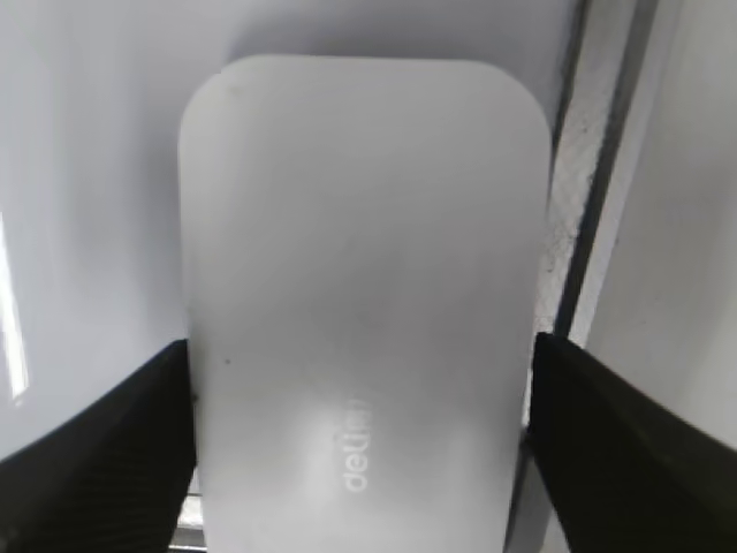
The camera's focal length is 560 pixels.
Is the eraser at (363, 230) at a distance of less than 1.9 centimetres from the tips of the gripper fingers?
No
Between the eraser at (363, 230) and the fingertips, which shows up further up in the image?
The eraser at (363, 230)
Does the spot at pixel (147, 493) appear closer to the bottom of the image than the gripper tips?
Yes
